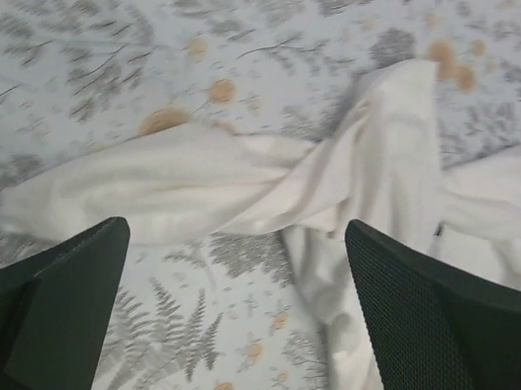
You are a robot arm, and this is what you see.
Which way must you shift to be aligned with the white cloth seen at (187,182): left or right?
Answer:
left
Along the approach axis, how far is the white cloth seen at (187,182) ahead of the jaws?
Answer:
0.108 m
